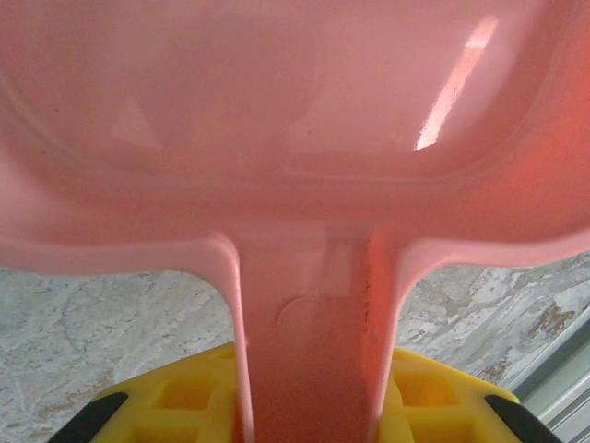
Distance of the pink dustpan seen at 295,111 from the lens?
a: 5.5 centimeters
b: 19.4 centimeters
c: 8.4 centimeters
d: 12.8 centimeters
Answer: c
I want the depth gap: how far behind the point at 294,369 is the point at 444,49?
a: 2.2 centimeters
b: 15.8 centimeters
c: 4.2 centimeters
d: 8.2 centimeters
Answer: a
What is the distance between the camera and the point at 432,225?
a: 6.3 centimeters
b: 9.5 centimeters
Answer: a
